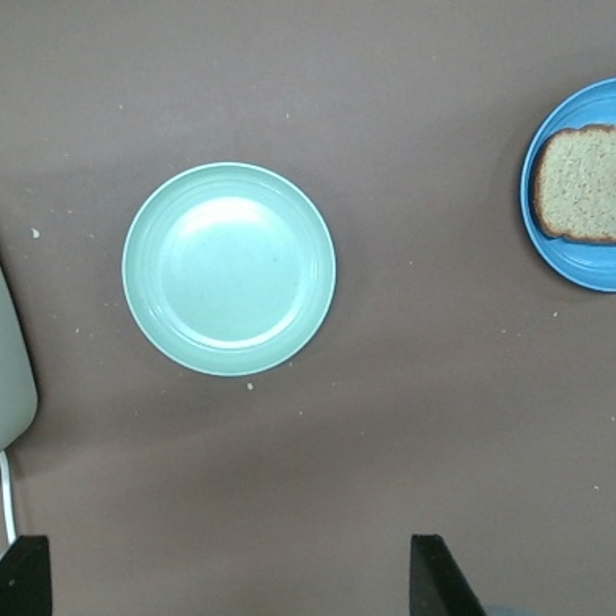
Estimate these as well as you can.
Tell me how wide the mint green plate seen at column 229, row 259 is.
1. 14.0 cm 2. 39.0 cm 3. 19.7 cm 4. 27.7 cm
3
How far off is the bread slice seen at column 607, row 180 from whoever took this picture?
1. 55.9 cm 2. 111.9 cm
1
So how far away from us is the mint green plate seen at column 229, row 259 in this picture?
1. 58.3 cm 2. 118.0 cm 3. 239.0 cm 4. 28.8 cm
1
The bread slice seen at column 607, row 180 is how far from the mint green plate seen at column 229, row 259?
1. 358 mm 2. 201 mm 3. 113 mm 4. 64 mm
1
